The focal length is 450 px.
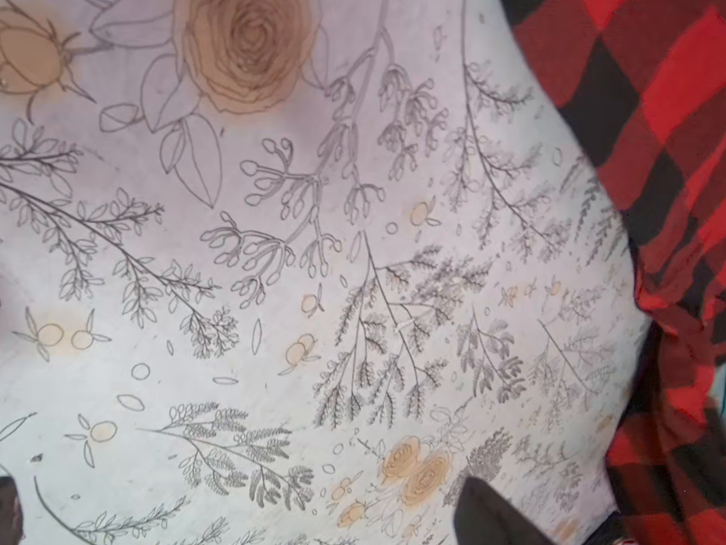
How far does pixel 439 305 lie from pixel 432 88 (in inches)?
3.78

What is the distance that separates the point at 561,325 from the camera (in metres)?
0.317

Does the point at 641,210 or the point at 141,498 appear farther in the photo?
the point at 641,210

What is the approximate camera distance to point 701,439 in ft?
1.481

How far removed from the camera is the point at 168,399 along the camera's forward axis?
144mm

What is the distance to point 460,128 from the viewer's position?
0.178 metres

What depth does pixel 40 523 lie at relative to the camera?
0.130m

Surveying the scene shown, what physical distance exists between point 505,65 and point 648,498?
17.15 inches

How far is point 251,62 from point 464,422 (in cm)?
23.9

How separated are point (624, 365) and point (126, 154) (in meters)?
0.429

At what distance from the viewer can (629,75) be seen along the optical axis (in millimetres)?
209

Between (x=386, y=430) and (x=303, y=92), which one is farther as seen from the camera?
(x=386, y=430)

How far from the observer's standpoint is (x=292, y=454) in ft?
0.661

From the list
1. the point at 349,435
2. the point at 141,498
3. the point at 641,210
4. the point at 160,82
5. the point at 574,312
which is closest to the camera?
the point at 160,82

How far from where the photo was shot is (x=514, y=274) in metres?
0.254

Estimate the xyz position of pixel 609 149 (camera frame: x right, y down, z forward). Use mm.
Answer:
(104, -52, 230)

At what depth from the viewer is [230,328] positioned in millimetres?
148

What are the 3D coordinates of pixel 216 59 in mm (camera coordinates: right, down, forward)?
(-37, -51, 106)

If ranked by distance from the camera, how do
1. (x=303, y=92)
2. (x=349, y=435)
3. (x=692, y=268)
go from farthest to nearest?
(x=692, y=268) → (x=349, y=435) → (x=303, y=92)

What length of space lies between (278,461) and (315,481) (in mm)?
33

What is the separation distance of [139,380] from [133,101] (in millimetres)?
81

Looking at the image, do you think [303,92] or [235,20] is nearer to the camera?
[235,20]

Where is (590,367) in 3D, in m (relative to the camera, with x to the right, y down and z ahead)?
(0.155, 0.062, 0.383)
